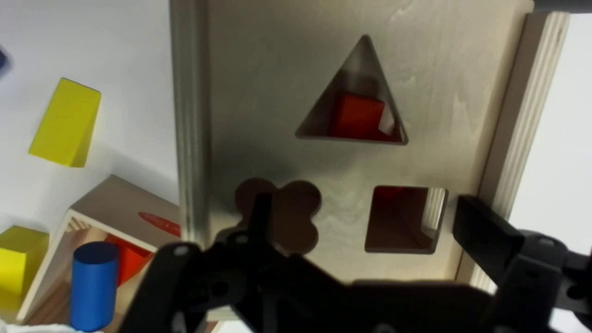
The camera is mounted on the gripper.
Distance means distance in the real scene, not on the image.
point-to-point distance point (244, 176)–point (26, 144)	22.2 cm.
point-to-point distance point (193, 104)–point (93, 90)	17.2 cm.
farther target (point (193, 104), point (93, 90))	Point (93, 90).
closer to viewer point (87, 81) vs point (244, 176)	Point (244, 176).
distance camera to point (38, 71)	24.2 cm.
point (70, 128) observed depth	24.3 cm.
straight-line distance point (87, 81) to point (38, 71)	3.3 cm.
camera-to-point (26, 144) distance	25.8 cm.
